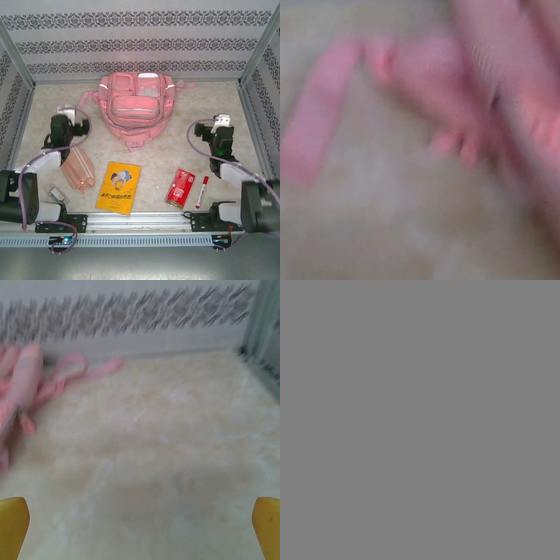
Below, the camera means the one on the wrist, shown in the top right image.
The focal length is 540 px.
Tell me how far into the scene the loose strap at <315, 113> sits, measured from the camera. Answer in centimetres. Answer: 33.1
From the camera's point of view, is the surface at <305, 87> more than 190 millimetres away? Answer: Yes.
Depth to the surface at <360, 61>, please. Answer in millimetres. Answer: 372
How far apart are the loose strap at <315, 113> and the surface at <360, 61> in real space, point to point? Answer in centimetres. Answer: 6.0
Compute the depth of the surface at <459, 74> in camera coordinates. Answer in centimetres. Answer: 31.7
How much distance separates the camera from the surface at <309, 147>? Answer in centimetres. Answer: 31.5
